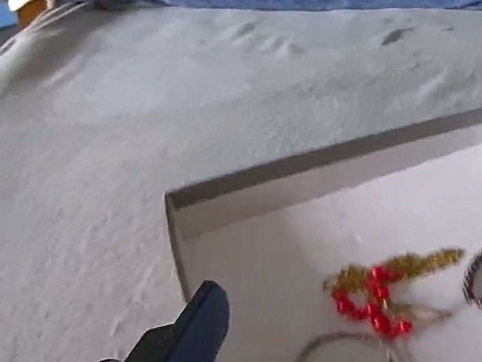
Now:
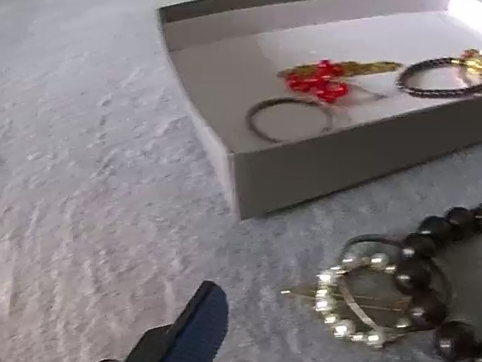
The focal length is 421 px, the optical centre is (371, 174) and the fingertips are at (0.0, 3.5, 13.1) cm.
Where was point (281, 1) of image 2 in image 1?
[310, 166]
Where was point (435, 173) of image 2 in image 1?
out of view
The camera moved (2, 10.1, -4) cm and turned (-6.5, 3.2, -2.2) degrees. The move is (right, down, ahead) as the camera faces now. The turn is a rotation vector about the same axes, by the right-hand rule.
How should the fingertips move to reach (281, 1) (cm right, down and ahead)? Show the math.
Same point in image 1: (310, 166)
Lens distortion: too large to triangulate
Depth by eye ≈ 31.0 cm
Right of the camera ≈ -7.2 cm
Down from the camera ≈ -13.8 cm
Offset = (right, down, depth) - fingertips = (-7.2, -13.8, 31.0) - (0.0, 3.5, 13.1) = (-7.2, -17.3, 17.9) cm
Would the fingertips close on that exact spot? no
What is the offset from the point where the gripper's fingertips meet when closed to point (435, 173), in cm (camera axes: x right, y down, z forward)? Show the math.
Same point in image 1: out of view, so can't triangulate
Depth by eye ≈ 21.5 cm
Right of the camera = (x - centre x) · depth / focal length = (435 - 371) · 21.5 / 421 = 3.3 cm
Down from the camera = (y - centre y) · depth / focal length = (173 - 174) · 21.5 / 421 = -0.1 cm
Offset = (right, down, depth) - fingertips = (3.3, -0.1, 21.5) - (0.0, 3.5, 13.1) = (3.3, -3.6, 8.4) cm
Would the fingertips close on that exact spot? no
